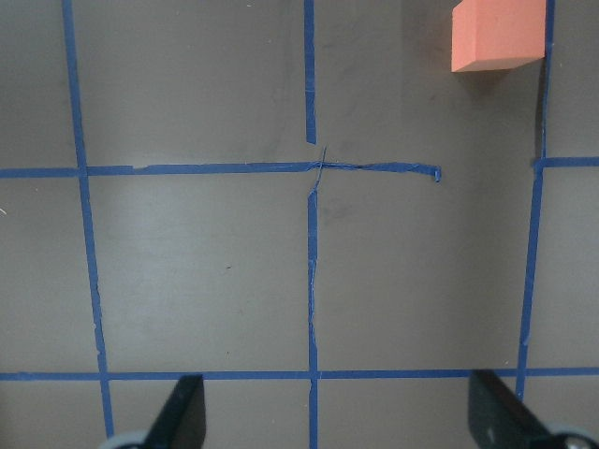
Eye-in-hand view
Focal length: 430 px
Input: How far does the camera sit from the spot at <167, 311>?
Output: Roughly 490 millimetres.
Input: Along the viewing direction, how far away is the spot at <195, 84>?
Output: Somewhere near 443 millimetres.
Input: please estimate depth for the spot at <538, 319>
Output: 485 millimetres.
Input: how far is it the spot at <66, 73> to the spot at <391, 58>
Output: Straight line: 331 millimetres.
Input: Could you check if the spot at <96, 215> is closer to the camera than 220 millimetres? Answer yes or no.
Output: No
